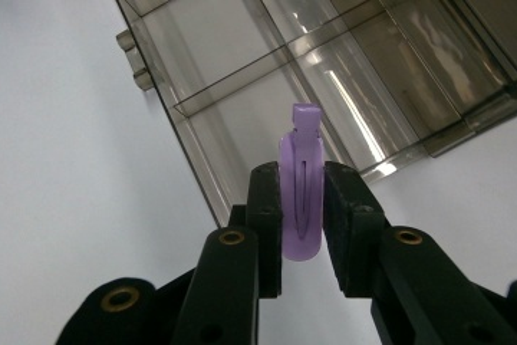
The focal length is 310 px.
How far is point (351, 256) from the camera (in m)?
0.08
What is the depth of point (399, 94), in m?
0.16
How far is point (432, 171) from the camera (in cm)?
15.3
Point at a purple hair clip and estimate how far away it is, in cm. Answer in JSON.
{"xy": [300, 209], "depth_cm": 9.3}
